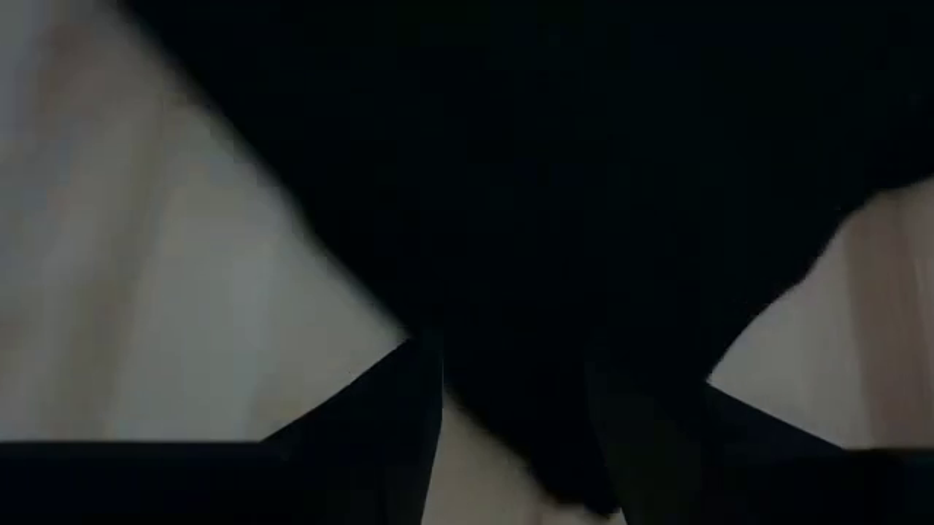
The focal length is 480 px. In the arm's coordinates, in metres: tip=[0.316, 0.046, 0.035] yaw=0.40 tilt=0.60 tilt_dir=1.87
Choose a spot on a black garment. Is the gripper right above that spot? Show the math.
Black garment: at (578, 169)
Where the gripper would land: (492, 354)
Error right in the picture ≈ 0.030 m
Error up in the picture ≈ 0.064 m
Picture right, in the arm's axes = (cos(yaw), sin(yaw)) = (cos(0.40), sin(0.40)) = (0.921, 0.389)
Picture up, in the arm's axes = (-sin(yaw), cos(yaw)) = (-0.389, 0.921)
Move = error right × picture right + error up × picture up = 0.030 × (0.921, 0.389) + 0.064 × (-0.389, 0.921) = (0.003, 0.071) m
Target = tip + move = (0.316, 0.046) + (0.003, 0.071) = (0.319, 0.117) m
Distance to move = √(0.003² + 0.071²) = 0.071 m
Lined up (within 0.02 m)? 0.071 ≥ 0.02, so no
